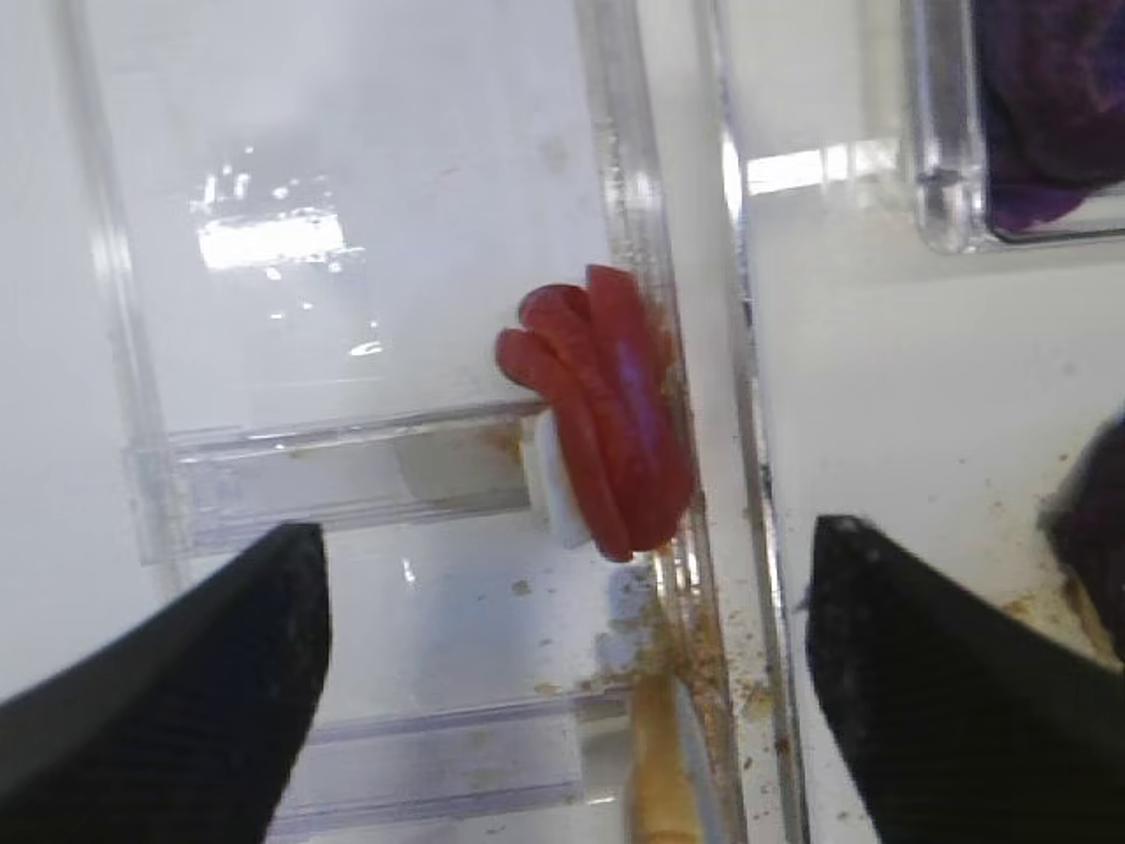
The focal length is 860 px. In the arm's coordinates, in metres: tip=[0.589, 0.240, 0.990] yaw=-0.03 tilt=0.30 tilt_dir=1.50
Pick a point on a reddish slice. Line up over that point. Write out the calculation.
Reddish slice: at (524, 359)
Where the gripper would land: (559, 457)
Gap right in the picture ≈ -0.009 m
Gap up in the picture ≈ 0.026 m
Picture right, in the arm's axes = (cos(yaw), sin(yaw)) = (cos(-0.03), sin(-0.03)) = (1.000, -0.030)
Picture up, in the arm's axes = (-sin(yaw), cos(yaw)) = (0.030, 1.000)
Move = gap right × picture right + gap up × picture up = -0.009 × (1.000, -0.030) + 0.026 × (0.030, 1.000) = (-0.008, 0.026) m
Goal = tip + move = (0.589, 0.240) + (-0.008, 0.026) = (0.581, 0.266) m
Length of the move = √((-0.008)² + 0.026²) = 0.027 m
Lined up to begin with (within 0.02 m)? 0.027 ≥ 0.02, so no
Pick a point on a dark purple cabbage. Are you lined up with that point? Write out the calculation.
Dark purple cabbage: at (1052, 53)
Where the gripper would land: (559, 457)
Gap right in the picture ≈ 0.139 m
Gap up in the picture ≈ 0.109 m
Picture right, in the arm's axes = (cos(yaw), sin(yaw)) = (cos(-0.03), sin(-0.03)) = (1.000, -0.030)
Picture up, in the arm's axes = (-sin(yaw), cos(yaw)) = (0.030, 1.000)
Move = gap right × picture right + gap up × picture up = 0.139 × (1.000, -0.030) + 0.109 × (0.030, 1.000) = (0.142, 0.105) m
Goal = tip + move = (0.589, 0.240) + (0.142, 0.105) = (0.731, 0.345) m
Length of the move = √(0.142² + 0.105²) = 0.177 m
Lined up (within 0.02 m)? 0.177 ≥ 0.02, so no
